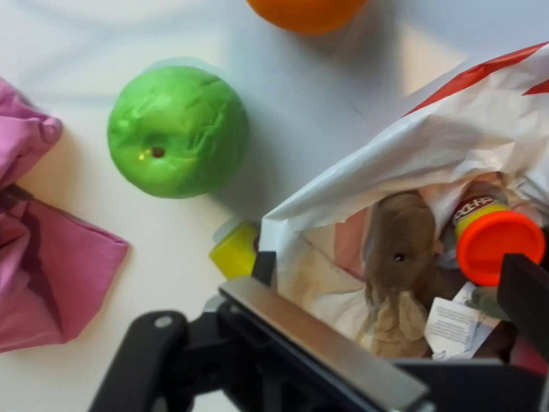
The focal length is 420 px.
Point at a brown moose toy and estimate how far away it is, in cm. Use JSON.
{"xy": [400, 246], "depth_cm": 26.8}
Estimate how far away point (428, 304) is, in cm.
28.2
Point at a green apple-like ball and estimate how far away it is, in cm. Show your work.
Location: (177, 131)
Endpoints: (118, 169), (237, 94)
Span in pixels = √((237 - 118)² + (169 - 94)²) = 141 px
Real span ≈ 7.9 cm
Distance = focal length · real span / span in pixels = 420 · 7.9 / 141 = 23.5 cm
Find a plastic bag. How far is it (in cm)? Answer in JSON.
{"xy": [520, 126], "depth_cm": 24.7}
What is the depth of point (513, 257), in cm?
15.6
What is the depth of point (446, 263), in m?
0.280
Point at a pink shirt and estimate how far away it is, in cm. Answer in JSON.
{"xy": [18, 246], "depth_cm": 30.9}
